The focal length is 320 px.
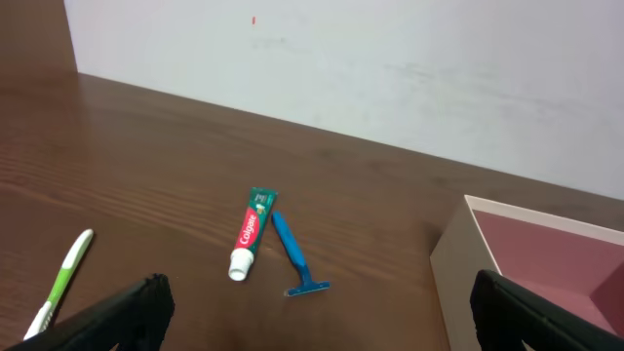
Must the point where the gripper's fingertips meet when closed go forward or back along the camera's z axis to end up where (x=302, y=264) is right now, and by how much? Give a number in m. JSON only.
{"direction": "forward", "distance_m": 0.204}

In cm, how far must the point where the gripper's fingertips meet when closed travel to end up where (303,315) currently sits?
19.9

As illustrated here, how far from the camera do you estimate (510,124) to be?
1.848 ft

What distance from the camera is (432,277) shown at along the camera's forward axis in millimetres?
341

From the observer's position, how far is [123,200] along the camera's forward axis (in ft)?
1.154

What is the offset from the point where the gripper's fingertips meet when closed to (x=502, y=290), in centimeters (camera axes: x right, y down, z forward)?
(4.9, -0.5, -1.5)

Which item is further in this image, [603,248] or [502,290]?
[603,248]

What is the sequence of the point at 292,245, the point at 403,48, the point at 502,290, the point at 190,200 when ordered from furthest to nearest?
the point at 403,48, the point at 190,200, the point at 292,245, the point at 502,290

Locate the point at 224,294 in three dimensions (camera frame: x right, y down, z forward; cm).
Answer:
(-7.9, 10.4, 27.7)

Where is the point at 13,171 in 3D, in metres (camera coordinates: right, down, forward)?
(-0.345, -0.006, 0.358)

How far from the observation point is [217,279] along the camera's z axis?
289mm

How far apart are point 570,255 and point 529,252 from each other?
4.1 cm

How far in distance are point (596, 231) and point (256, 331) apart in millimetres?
346

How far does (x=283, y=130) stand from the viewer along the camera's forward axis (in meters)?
0.585

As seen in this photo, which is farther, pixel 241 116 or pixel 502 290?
pixel 241 116

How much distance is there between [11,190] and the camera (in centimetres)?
33.3

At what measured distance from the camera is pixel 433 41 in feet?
1.689

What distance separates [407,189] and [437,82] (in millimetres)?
204

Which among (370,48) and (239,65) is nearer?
(370,48)

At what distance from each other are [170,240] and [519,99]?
1.900 feet

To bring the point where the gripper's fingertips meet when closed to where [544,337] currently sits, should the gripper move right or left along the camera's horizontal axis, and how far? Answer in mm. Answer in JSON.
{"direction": "right", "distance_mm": 49}

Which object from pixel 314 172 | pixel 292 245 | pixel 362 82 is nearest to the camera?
pixel 292 245

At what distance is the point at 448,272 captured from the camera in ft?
0.987

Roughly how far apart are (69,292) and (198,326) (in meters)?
0.109

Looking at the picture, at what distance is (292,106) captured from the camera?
23.92 inches

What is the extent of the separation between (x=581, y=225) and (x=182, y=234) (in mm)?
409

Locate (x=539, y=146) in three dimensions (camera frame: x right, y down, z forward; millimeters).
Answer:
(413, -55, 576)
